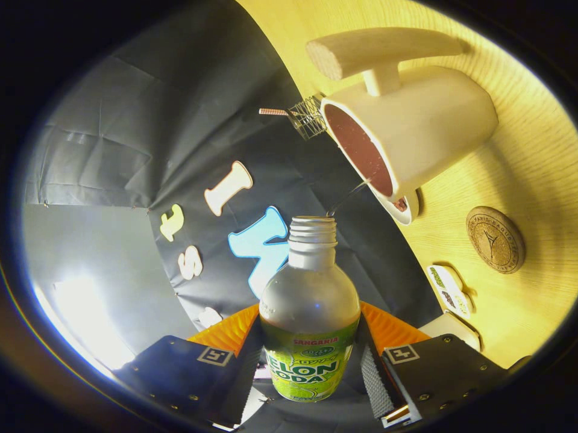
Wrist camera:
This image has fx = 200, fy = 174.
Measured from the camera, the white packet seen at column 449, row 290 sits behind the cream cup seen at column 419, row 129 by 185 mm.
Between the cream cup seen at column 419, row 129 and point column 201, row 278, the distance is 1126 mm.
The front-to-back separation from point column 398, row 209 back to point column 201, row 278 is 617 mm.
